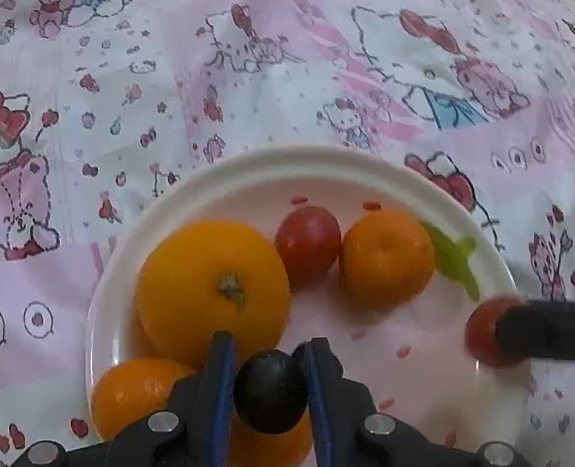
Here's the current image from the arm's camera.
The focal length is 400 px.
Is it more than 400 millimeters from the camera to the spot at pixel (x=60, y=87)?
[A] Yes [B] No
B
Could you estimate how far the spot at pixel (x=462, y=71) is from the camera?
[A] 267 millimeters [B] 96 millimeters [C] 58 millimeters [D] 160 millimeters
A
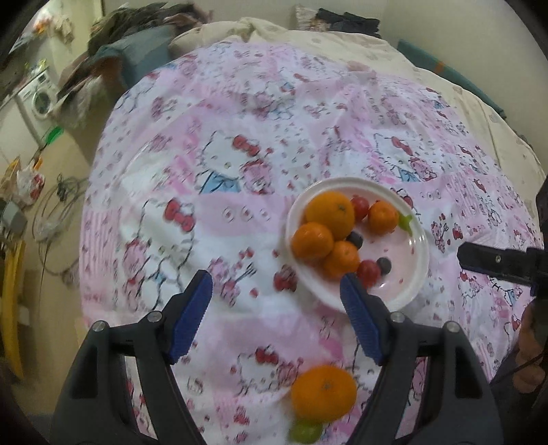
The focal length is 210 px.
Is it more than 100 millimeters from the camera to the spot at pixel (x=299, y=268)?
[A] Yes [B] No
A
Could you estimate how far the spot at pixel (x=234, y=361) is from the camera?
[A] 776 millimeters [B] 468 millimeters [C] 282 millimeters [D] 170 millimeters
D
